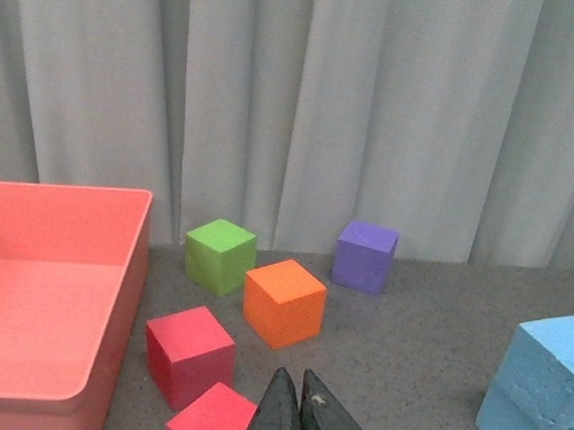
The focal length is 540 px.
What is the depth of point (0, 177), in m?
0.68
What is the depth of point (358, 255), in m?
0.63
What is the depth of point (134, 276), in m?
0.53
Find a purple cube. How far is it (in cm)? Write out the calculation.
Pixel: (365, 245)
Endpoints: (355, 288), (372, 224)
Apparent size = √((372 - 355)² + (288 - 224)²) = 66 px
Physical size ≈ 8.1 cm
Distance from the camera = focal length · physical size / apparent size = 540 · 8.1 / 66 = 66.3 cm
